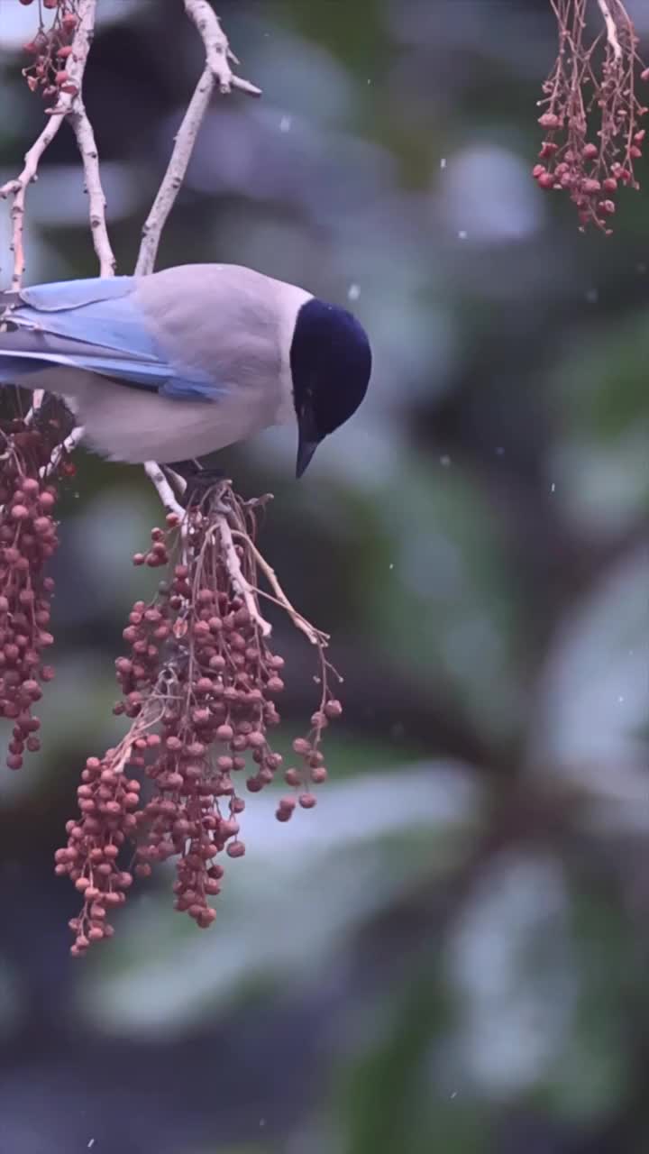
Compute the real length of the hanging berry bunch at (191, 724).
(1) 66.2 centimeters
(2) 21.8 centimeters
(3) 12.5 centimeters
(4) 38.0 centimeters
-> (3) 12.5 centimeters
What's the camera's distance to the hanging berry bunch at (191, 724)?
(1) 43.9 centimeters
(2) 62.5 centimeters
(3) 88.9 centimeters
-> (2) 62.5 centimeters
